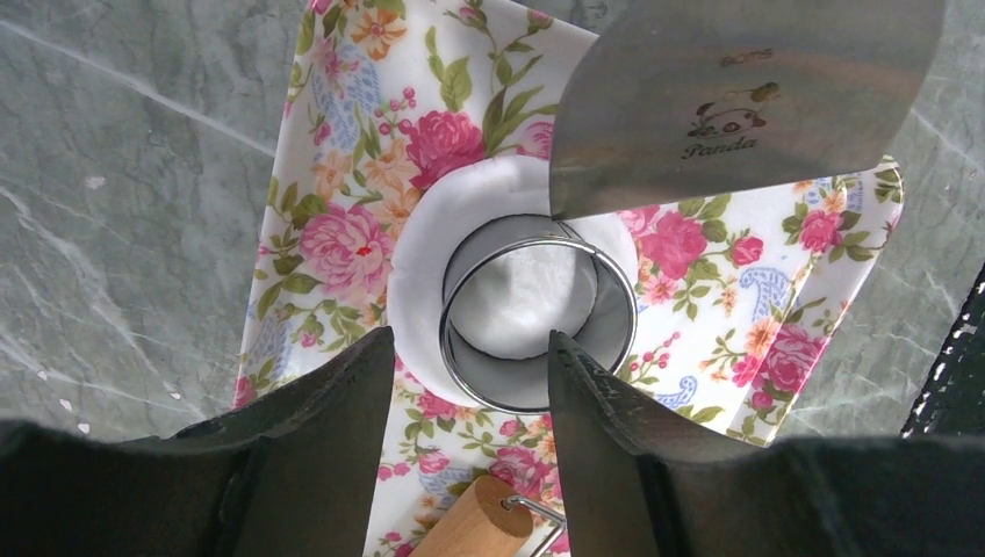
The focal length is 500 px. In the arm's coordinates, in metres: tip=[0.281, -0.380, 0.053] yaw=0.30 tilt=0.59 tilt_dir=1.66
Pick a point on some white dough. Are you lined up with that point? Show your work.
White dough: pixel (527, 295)
Spot straight below the gripper: (465, 317)
Error right in the picture ≈ 0.020 m
Error up in the picture ≈ 0.007 m
Picture right, in the arm's axes = (cos(yaw), sin(yaw)) = (cos(0.30), sin(0.30)) = (0.955, 0.296)
Picture up, in the arm's axes = (-sin(yaw), cos(yaw)) = (-0.296, 0.955)
Move = error right × picture right + error up × picture up = 0.020 × (0.955, 0.296) + 0.007 × (-0.296, 0.955) = (0.017, 0.013) m
Goal = tip + move = (0.281, -0.380) + (0.017, 0.013) = (0.298, -0.367) m
Distance to move = √(0.017² + 0.013²) = 0.021 m
Lined up (within 0.02 m)? 0.021 ≥ 0.02, so no
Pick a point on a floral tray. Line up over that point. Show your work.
Floral tray: pixel (429, 80)
Spot straight below the gripper: (465, 317)
Error right in the picture ≈ -0.010 m
Error up in the picture ≈ 0.074 m
Picture right, in the arm's axes = (cos(yaw), sin(yaw)) = (cos(0.30), sin(0.30)) = (0.955, 0.296)
Picture up, in the arm's axes = (-sin(yaw), cos(yaw)) = (-0.296, 0.955)
Move = error right × picture right + error up × picture up = -0.010 × (0.955, 0.296) + 0.074 × (-0.296, 0.955) = (-0.031, 0.068) m
Goal = tip + move = (0.281, -0.380) + (-0.031, 0.068) = (0.250, -0.312) m
Distance to move = √((-0.031)² + 0.068²) = 0.075 m
Already lined up (within 0.02 m)? 0.075 ≥ 0.02, so no
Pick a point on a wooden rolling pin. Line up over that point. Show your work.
Wooden rolling pin: pixel (483, 530)
Spot straight below the gripper: (465, 317)
Error right in the picture ≈ 0.005 m
Error up in the picture ≈ -0.084 m
Picture right, in the arm's axes = (cos(yaw), sin(yaw)) = (cos(0.30), sin(0.30)) = (0.955, 0.296)
Picture up, in the arm's axes = (-sin(yaw), cos(yaw)) = (-0.296, 0.955)
Move = error right × picture right + error up × picture up = 0.005 × (0.955, 0.296) + (-0.084) × (-0.296, 0.955) = (0.030, -0.079) m
Goal = tip + move = (0.281, -0.380) + (0.030, -0.079) = (0.311, -0.459) m
Distance to move = √(0.030² + (-0.079)²) = 0.085 m
Already lined up (within 0.02 m)? 0.085 ≥ 0.02, so no
